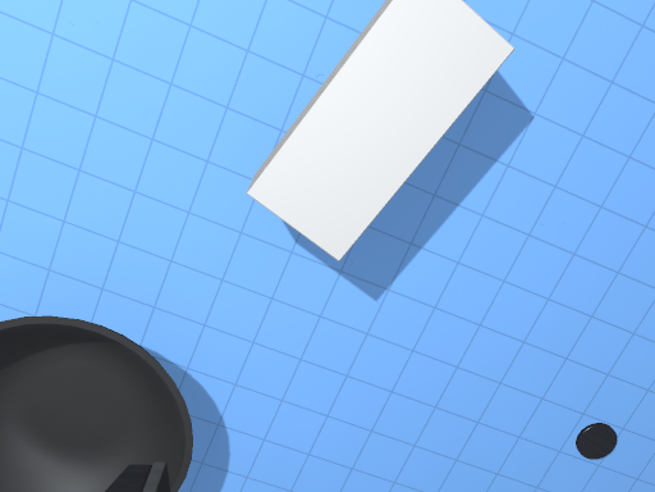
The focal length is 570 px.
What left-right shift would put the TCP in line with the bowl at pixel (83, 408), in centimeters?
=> Left 12.6 cm.
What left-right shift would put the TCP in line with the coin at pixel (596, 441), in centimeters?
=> Right 10.6 cm.
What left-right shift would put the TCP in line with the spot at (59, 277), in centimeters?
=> Left 13.0 cm.
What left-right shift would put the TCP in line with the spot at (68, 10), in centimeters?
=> Left 11.3 cm.
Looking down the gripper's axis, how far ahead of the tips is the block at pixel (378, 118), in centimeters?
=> About 10.9 cm.
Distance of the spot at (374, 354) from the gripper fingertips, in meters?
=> About 0.152 m.
